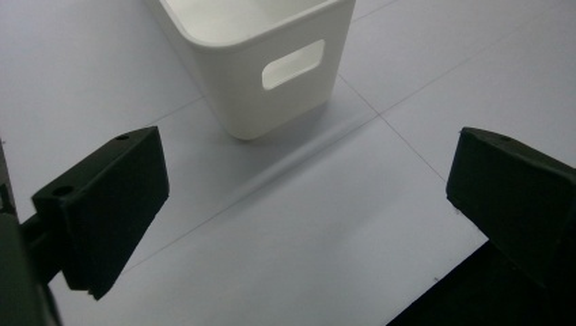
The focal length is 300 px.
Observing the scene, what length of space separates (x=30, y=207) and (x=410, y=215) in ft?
0.81

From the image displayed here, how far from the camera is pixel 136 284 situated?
171 millimetres

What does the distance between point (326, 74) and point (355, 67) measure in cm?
6.6

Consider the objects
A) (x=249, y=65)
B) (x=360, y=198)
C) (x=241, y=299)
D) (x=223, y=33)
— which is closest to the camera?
(x=249, y=65)

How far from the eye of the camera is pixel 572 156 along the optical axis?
20.4 centimetres

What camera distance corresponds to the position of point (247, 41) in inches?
5.12

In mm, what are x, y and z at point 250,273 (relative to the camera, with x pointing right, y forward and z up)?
(-22, 172, -65)

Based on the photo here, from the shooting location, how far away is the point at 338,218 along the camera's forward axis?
187mm

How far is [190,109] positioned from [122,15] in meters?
0.14

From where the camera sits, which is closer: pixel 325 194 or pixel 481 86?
pixel 325 194

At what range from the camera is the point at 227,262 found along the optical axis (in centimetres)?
17.6

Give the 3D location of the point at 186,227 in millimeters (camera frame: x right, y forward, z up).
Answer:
(-64, 186, -41)

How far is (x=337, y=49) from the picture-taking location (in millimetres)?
174

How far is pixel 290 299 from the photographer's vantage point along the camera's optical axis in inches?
6.52

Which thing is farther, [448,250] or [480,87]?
[480,87]

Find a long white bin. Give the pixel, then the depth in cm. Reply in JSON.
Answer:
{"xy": [272, 60], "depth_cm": 14.9}

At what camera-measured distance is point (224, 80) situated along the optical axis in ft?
0.49

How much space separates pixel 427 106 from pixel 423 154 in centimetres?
4.3
